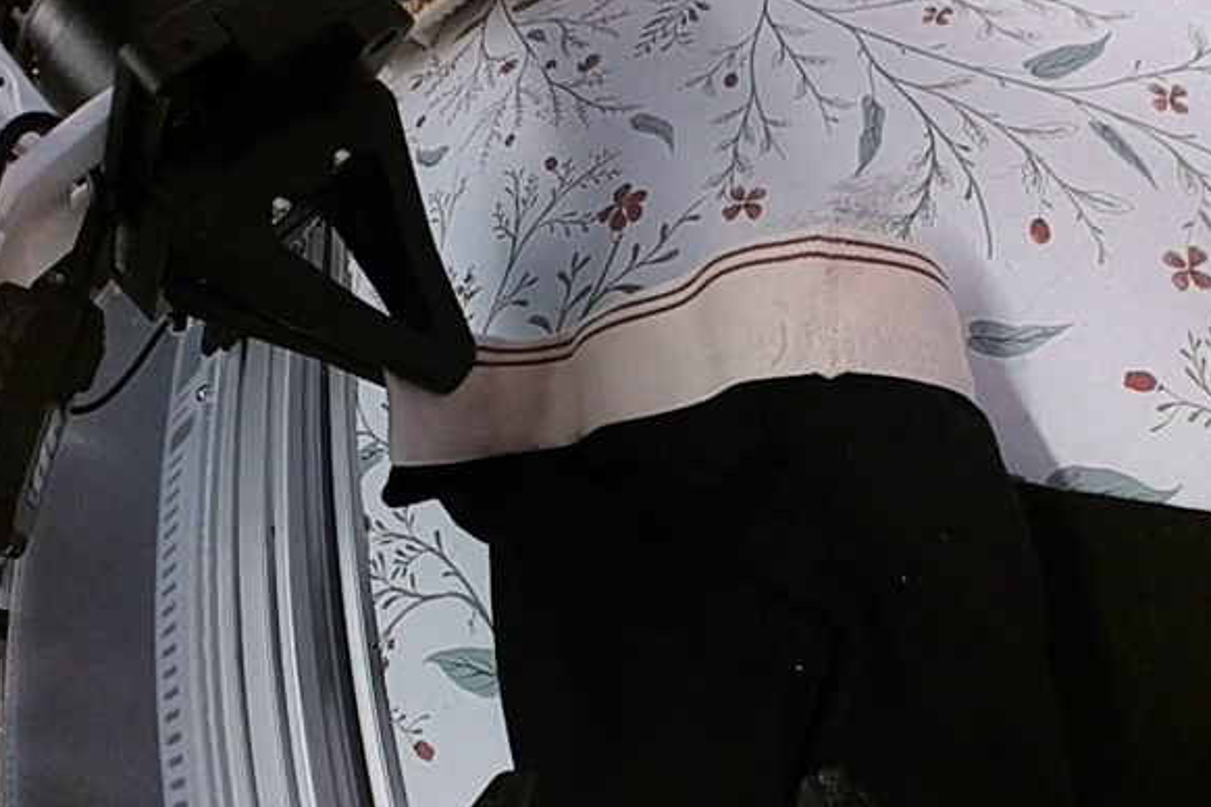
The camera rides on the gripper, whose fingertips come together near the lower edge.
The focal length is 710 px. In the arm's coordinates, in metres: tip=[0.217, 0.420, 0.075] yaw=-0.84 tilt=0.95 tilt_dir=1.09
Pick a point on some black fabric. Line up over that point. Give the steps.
Black fabric: pixel (760, 587)
Where the gripper would land: (791, 773)
Offset right in the image ≈ -0.004 m
Offset up in the image ≈ 0.044 m
Image right, in the arm's axes = (cos(yaw), sin(yaw)) = (cos(-0.84), sin(-0.84)) = (0.667, -0.745)
Image up, in the arm's axes = (-sin(yaw), cos(yaw)) = (0.745, 0.667)
Move = offset right × image right + offset up × image up = -0.004 × (0.667, -0.745) + 0.044 × (0.745, 0.667) = (0.030, 0.032) m
Goal = tip + move = (0.217, 0.420) + (0.030, 0.032) = (0.247, 0.452) m
Distance to move = √(0.030² + 0.032²) = 0.044 m
Lined up to begin with (within 0.02 m)? 0.044 ≥ 0.02, so no
